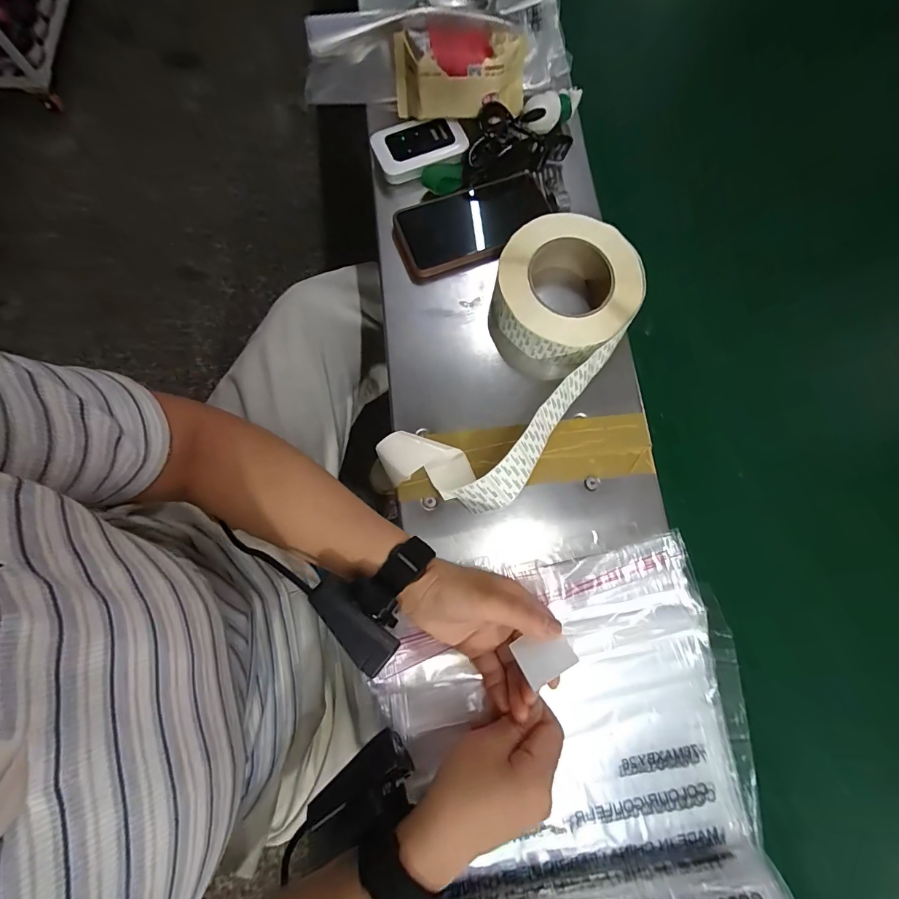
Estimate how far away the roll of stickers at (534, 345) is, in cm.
37.6
